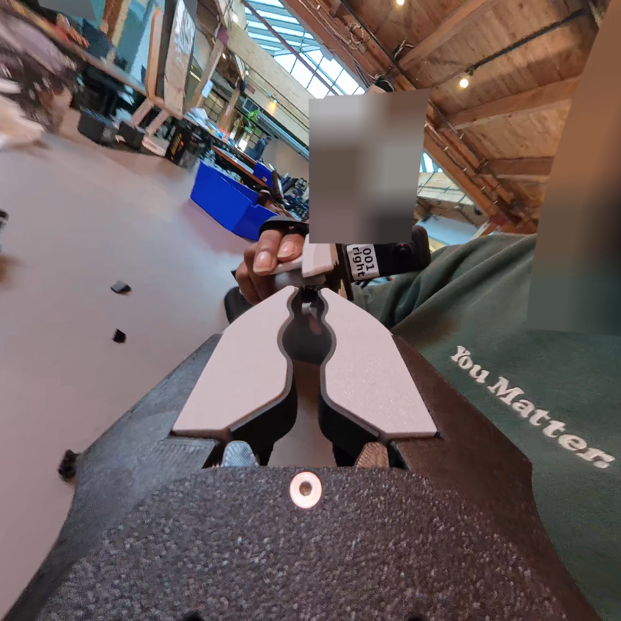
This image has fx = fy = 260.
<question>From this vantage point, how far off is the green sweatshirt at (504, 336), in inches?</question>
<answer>9.0in.</answer>
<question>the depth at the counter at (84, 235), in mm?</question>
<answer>294mm.</answer>
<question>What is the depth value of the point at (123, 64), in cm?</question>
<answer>412.9cm.</answer>
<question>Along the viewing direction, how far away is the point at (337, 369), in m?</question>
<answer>0.080m.</answer>
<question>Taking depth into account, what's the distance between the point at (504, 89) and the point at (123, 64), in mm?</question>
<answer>5603mm.</answer>
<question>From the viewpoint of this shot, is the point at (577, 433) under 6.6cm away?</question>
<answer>No.</answer>
